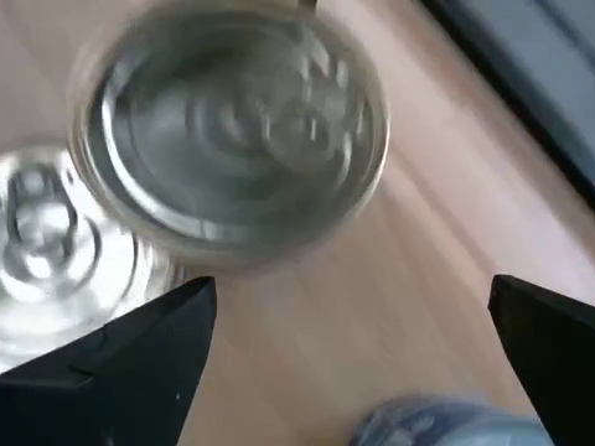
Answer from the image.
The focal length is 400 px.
How much distance separates the camera from the surface at (x=133, y=295)? Use millimetres.
Answer: 149
Please verify whether the lens is less than 300 mm from the surface at (x=244, y=373).
Answer: yes
At what distance from the camera does the surface at (x=462, y=222) appear? Use millimetres.
Answer: 252
What distance separates the surface at (x=513, y=228) from the surface at (x=462, y=222)? Use millimetres.
Answer: 35
distance camera the surface at (x=196, y=42)
Use millimetres.
Answer: 127
Quick one: depth of the surface at (x=502, y=185)? Use millimetres.
Answer: 263
